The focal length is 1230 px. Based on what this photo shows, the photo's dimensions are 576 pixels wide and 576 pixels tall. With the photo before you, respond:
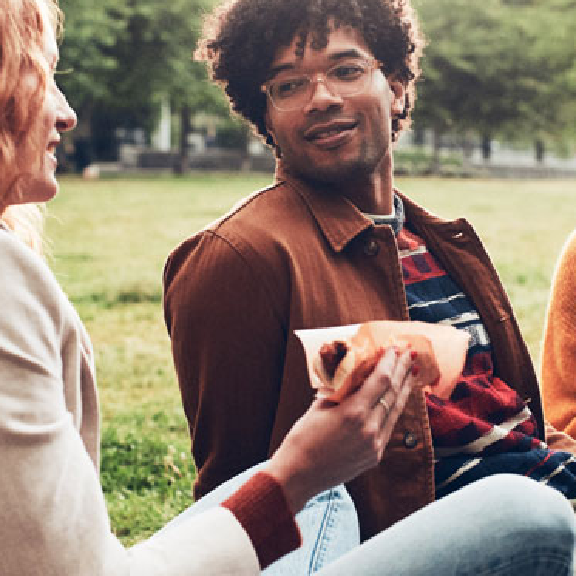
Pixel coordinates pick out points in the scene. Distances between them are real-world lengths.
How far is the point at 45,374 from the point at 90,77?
2899cm

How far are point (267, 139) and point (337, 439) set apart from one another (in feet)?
4.91

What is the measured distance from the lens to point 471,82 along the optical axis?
37.8 metres

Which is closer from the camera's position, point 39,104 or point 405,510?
point 39,104

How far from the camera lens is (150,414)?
582 cm

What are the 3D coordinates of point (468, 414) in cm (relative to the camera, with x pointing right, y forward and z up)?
(41, 278, -29)

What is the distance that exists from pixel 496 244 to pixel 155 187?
1412cm

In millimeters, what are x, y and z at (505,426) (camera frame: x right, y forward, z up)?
(509, 2859, -325)

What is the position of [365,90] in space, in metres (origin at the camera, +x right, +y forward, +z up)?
(0.18, 2.92, 0.47)

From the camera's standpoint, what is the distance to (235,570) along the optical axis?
1.74 m

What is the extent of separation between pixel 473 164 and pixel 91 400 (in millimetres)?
39770

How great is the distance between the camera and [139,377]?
22.0ft

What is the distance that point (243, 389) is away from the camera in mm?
2619

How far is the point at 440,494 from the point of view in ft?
8.78

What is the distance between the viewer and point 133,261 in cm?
1179

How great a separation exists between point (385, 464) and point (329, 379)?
2.28 ft

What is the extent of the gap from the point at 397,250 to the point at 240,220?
375mm

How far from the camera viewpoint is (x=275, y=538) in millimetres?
1767

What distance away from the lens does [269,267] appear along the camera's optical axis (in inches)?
104

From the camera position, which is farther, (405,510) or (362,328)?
(405,510)

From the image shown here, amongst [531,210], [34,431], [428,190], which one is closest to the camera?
[34,431]

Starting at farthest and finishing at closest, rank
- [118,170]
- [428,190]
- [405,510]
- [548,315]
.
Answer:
[118,170]
[428,190]
[548,315]
[405,510]

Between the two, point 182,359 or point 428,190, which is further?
point 428,190
